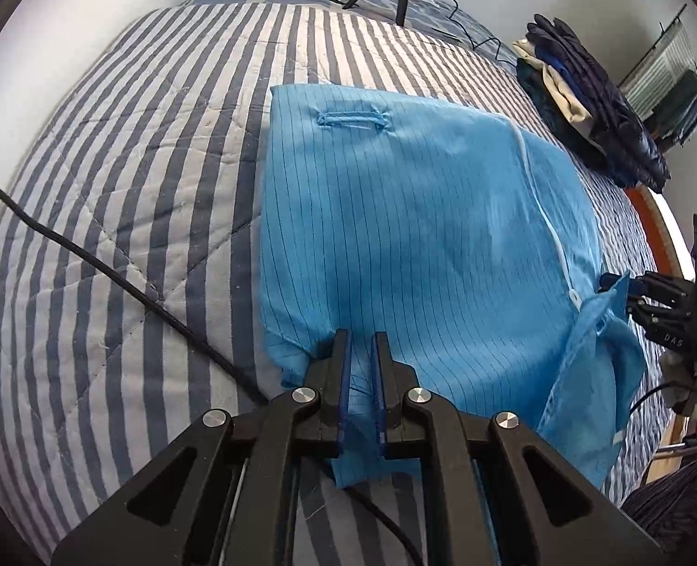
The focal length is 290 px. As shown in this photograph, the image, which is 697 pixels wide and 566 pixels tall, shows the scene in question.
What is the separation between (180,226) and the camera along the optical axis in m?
0.125

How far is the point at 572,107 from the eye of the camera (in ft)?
0.891

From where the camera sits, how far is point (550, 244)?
0.542 feet

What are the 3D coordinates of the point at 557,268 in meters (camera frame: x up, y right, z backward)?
(0.009, 0.146, -0.162)

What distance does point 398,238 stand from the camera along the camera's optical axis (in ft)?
0.442

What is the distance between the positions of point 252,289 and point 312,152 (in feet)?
0.246

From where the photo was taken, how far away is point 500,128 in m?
0.179

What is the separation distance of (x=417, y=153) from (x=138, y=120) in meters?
0.199

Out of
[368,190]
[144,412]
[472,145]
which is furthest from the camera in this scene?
[472,145]

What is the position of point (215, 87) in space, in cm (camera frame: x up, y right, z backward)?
(15.3, -10.8, -17.0)

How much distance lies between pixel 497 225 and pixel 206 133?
194mm

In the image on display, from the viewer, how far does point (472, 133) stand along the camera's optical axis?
16.7 centimetres

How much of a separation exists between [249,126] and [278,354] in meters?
0.146

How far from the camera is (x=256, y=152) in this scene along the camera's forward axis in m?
0.154

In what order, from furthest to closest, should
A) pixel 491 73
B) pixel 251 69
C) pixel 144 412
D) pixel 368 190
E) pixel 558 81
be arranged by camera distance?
pixel 491 73, pixel 558 81, pixel 251 69, pixel 368 190, pixel 144 412

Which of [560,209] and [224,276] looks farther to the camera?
[560,209]

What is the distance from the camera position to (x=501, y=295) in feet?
0.484

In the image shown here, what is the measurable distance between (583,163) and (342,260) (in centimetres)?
50.6

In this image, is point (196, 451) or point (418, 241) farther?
point (418, 241)

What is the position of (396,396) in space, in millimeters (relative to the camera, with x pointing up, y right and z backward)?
(-34, 14, -81)

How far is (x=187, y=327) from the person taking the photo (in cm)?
11.3

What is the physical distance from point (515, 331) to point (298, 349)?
0.119 meters

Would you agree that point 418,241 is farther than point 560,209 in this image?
No
